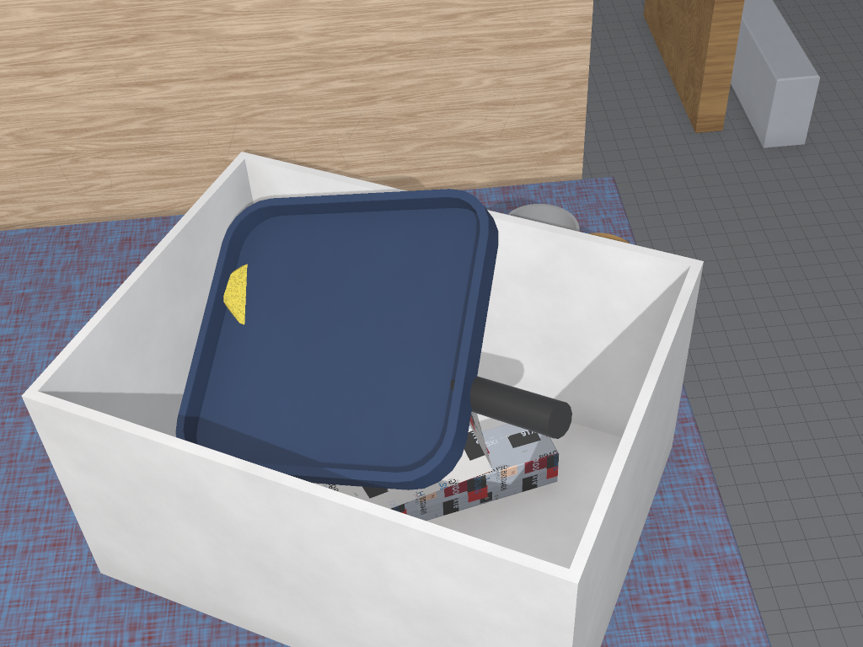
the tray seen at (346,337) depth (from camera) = 32.9 in
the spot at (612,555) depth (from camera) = 30.7 in
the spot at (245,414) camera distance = 33.3 in
